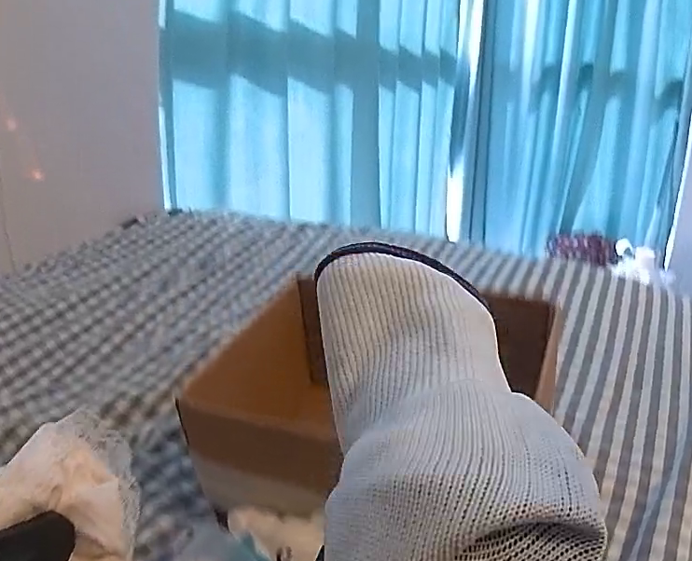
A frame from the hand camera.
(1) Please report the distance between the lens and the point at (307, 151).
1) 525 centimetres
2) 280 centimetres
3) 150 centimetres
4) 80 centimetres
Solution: 3
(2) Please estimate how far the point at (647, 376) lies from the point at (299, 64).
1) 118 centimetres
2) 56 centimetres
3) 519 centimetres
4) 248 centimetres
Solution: 1
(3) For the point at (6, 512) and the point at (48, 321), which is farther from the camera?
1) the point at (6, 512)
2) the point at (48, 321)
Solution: 2
